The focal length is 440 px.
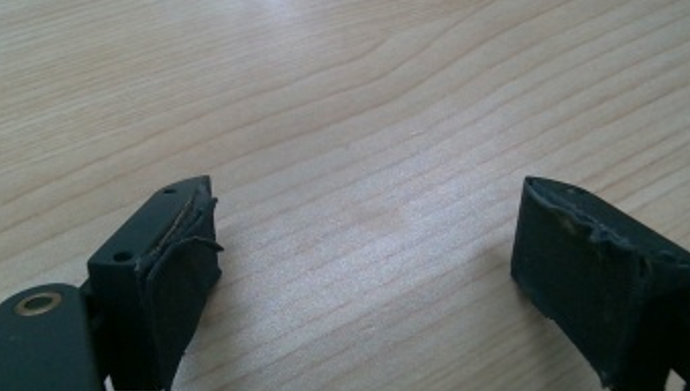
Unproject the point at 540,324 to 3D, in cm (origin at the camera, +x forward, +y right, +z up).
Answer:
(10.4, 4.5, -3.0)

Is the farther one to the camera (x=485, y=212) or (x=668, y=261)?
(x=485, y=212)

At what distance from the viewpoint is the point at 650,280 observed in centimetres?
6.4

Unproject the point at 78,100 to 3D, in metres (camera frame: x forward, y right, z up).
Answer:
(0.128, -0.080, 0.028)

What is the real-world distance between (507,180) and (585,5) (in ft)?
0.26

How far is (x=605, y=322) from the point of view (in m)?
0.07

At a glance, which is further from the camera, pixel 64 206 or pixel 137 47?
pixel 137 47

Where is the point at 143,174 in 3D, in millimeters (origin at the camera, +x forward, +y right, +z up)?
(117, -55, 6)

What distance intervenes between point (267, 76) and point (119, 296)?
9.0cm

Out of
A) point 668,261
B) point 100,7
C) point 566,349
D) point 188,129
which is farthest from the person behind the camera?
point 100,7

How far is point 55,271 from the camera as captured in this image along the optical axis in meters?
0.10

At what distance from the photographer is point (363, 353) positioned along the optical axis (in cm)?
9.9

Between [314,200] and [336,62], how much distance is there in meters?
0.05

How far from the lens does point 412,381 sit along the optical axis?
9.7 centimetres

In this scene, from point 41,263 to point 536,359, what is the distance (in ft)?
0.39

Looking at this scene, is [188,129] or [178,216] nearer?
[178,216]

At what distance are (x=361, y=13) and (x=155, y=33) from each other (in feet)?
0.23

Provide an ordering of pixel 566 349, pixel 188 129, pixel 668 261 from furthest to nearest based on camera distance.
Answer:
pixel 188 129 > pixel 566 349 > pixel 668 261

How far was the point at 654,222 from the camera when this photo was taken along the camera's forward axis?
11.8cm

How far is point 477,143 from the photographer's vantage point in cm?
12.7

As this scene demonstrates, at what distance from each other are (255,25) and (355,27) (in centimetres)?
3.3

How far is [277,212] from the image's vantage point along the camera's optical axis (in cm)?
11.4

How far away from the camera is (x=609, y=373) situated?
7.1 centimetres
